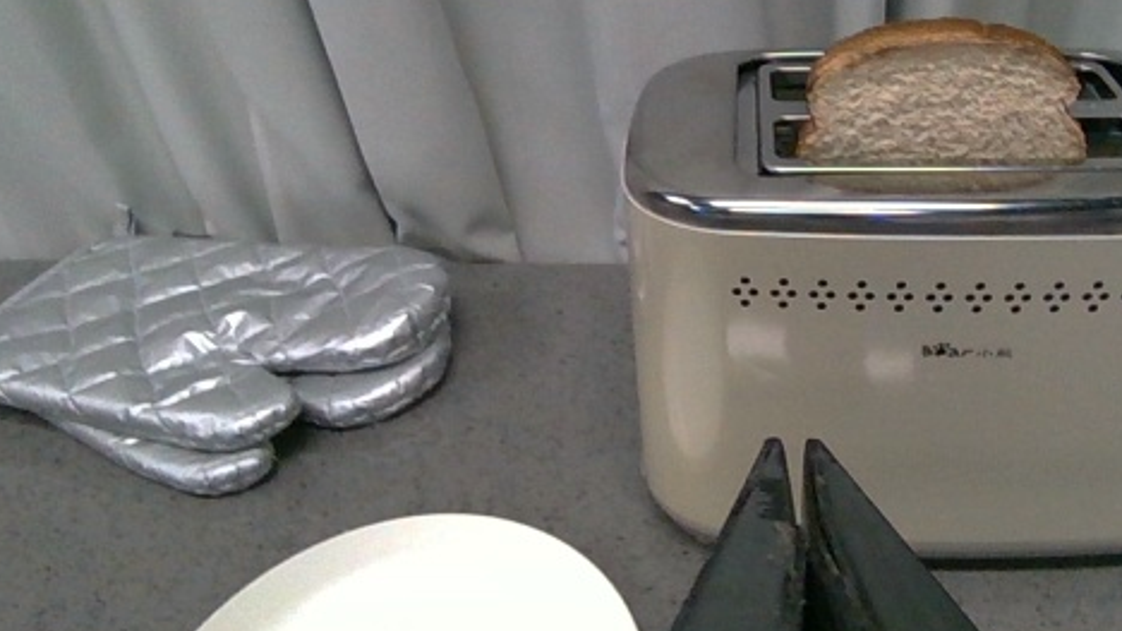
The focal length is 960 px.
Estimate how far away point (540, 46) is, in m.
0.594
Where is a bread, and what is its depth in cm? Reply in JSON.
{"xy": [948, 92], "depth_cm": 33.5}
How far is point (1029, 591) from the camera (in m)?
0.402
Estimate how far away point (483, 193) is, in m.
0.616
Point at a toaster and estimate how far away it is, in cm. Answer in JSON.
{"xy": [1017, 346], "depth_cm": 34.3}
